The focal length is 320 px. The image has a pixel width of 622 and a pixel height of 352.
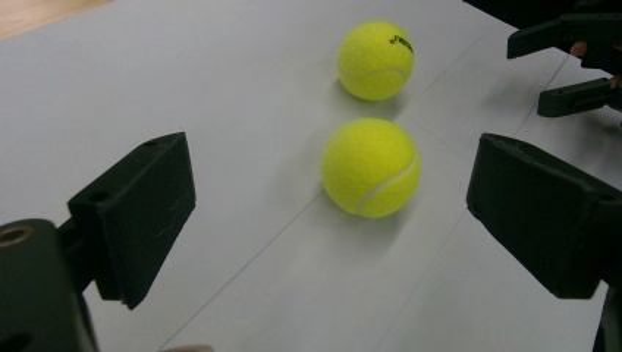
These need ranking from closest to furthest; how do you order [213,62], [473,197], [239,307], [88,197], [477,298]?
1. [88,197]
2. [473,197]
3. [239,307]
4. [477,298]
5. [213,62]

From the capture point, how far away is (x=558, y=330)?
211mm

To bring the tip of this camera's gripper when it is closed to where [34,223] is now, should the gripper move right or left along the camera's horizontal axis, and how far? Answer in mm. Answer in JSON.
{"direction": "left", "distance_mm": 60}

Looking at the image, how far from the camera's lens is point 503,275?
0.227m

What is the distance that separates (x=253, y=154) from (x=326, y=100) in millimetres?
91

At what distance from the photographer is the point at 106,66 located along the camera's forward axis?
28.0cm

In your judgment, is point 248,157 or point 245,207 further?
point 248,157

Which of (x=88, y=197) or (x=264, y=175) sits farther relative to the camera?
(x=264, y=175)

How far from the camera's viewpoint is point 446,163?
27.5cm

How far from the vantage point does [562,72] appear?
373 millimetres

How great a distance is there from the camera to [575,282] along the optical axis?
0.219ft

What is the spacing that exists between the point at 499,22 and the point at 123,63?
449 mm

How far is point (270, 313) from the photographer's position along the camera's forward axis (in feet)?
0.628

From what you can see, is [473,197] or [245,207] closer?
[473,197]

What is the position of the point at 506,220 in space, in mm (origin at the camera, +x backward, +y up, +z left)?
(-82, -12, -51)

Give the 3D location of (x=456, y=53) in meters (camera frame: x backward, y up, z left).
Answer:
(-0.365, 0.141, -0.168)

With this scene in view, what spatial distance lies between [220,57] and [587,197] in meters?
0.305

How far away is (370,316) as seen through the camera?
0.199 m

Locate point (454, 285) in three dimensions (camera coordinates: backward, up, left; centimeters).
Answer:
(-21.7, -7.5, -9.8)

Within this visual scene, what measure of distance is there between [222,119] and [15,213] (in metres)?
0.149

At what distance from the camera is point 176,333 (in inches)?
7.02

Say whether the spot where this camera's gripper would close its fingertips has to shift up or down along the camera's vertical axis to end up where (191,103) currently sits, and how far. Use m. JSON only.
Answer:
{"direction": "up", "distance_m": 0.057}

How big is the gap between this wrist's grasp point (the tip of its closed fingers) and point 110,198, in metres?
0.064

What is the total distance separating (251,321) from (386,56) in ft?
0.701

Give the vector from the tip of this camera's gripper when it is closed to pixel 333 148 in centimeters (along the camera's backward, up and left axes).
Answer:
(-9.3, 1.3, -1.0)

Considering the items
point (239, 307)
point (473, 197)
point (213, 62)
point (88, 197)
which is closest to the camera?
point (88, 197)

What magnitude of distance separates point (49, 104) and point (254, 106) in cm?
16.1
